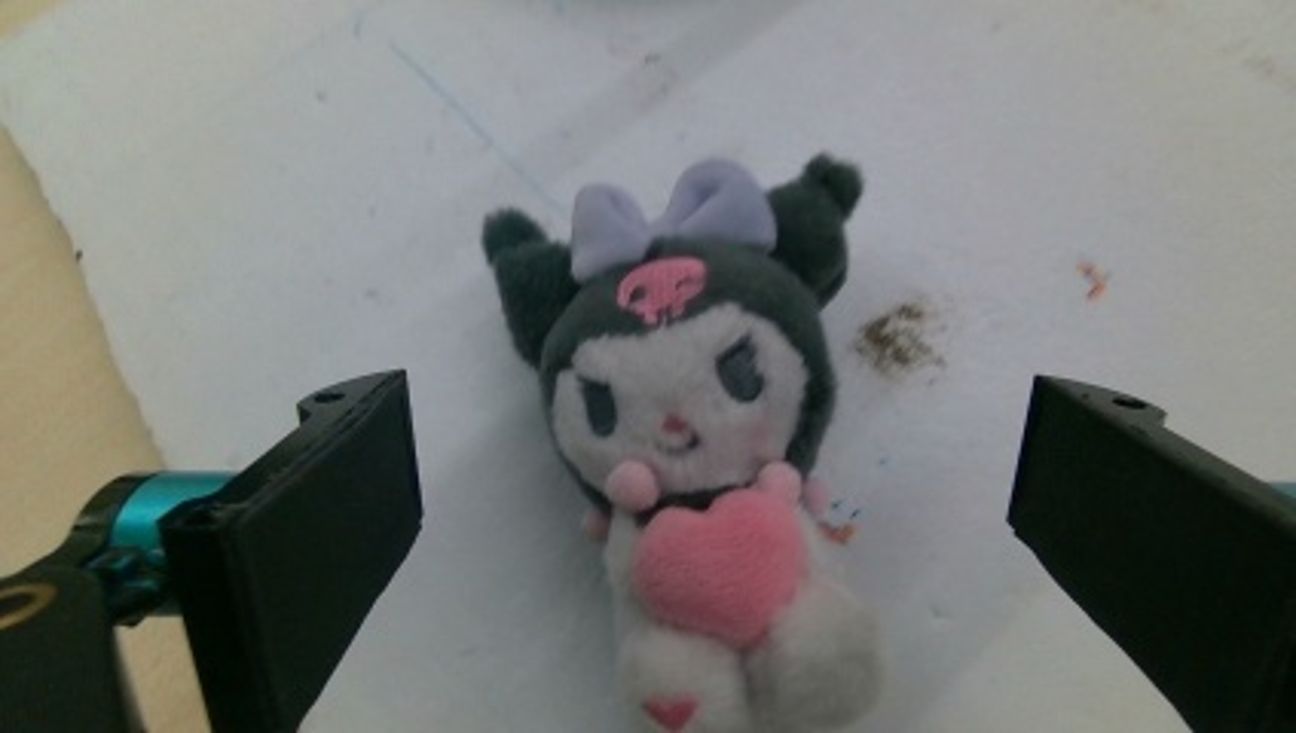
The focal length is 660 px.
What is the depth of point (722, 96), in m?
0.213
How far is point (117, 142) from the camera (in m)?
0.240
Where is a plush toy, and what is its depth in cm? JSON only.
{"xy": [664, 313], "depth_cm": 12.8}
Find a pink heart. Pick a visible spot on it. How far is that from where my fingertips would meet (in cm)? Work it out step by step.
Where the fingertips would meet: at (709, 403), depth ~ 11.2 cm
Pink heart: at (716, 557), depth ~ 10.8 cm
Forward = object depth - fingertip depth = 10.8 - 11.2 = -0.4 cm
Right of the fingertips ~ 0.1 cm
Down from the fingertips ~ 2.5 cm
Straight-line distance = sqrt(forward**2 + right**2 + down**2) = sqrt((-0.4)**2 + 0.1**2 + 2.5**2) = 2.5 cm
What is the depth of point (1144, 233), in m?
0.178
